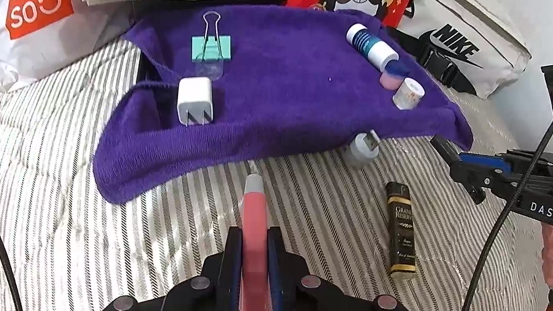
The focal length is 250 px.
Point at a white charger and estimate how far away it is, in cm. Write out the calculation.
Position in the image: (194, 101)
Edge pixels: (176, 102), (212, 100)
Span in pixels = sqrt((212 - 176)**2 + (102 - 100)**2) = 36 px
True span ~ 2.7 cm
Distance = focal length * true span / span in pixels = 250 * 2.7 / 36 = 18.8 cm
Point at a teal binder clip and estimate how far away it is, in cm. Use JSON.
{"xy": [211, 46], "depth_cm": 23.8}
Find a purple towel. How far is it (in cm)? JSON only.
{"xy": [289, 101], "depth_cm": 22.3}
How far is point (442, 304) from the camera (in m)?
0.136
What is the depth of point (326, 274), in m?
0.149
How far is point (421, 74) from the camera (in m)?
0.252
